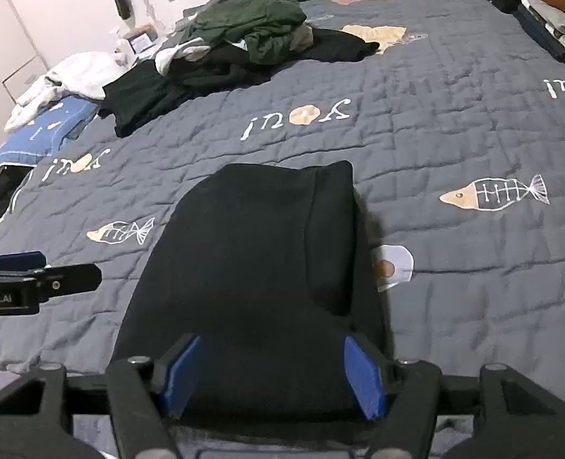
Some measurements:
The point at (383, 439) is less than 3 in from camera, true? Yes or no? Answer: Yes.
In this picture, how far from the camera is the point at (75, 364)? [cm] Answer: The depth is 43 cm.
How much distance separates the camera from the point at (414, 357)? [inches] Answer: The depth is 13 in.
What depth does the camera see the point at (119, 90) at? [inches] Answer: Looks like 42 in.
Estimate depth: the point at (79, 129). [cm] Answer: The point at (79, 129) sits about 113 cm away.
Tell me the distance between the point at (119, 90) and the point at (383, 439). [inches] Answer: About 48 in apart.
